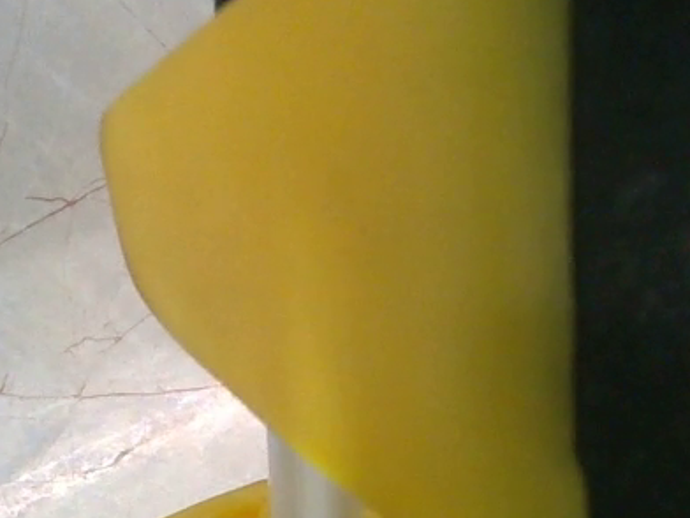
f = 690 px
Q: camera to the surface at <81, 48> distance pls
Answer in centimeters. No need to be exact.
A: About 12 centimetres.
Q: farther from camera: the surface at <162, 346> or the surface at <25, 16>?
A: The surface at <162, 346>.
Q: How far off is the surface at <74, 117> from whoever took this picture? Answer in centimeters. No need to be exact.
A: About 13 centimetres.
